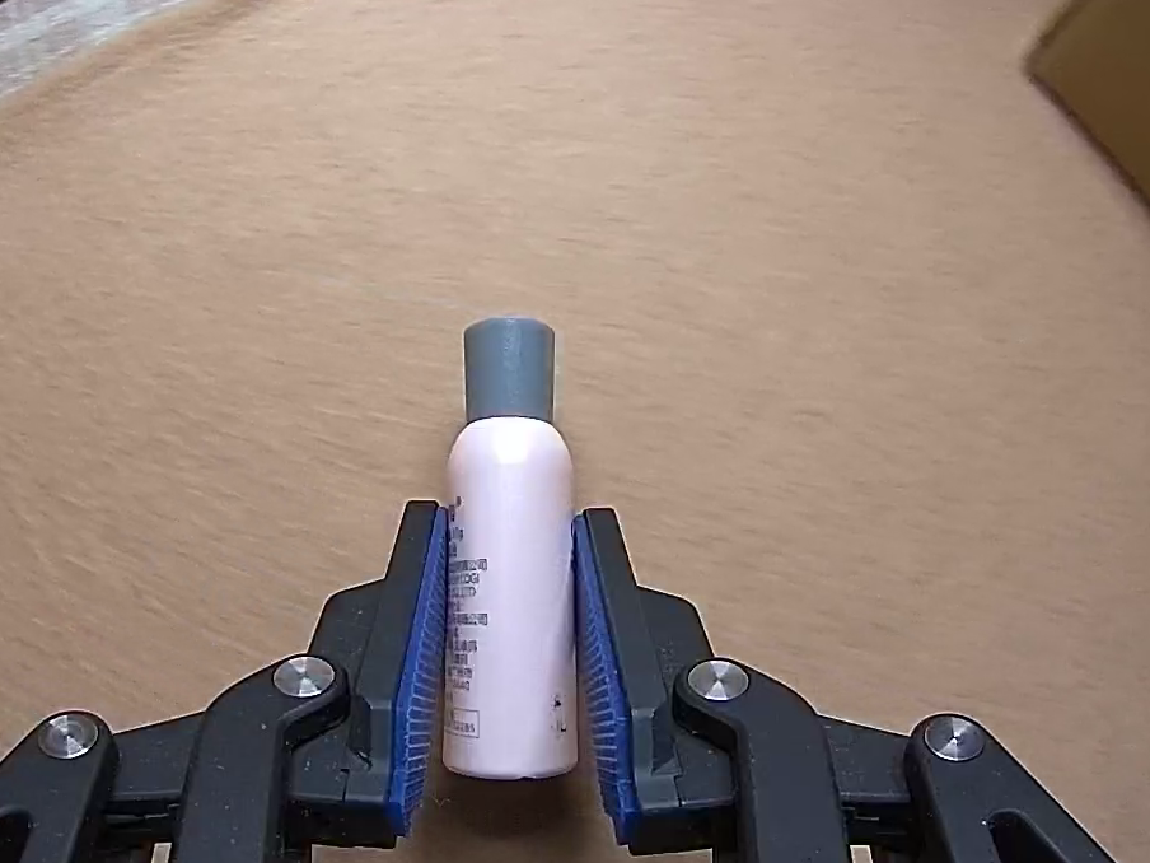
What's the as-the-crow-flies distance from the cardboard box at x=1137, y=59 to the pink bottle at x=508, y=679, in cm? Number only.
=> 21.8
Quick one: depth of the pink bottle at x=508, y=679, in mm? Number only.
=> 106
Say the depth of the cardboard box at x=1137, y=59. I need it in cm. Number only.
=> 15.4
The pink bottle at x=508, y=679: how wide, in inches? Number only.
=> 0.7
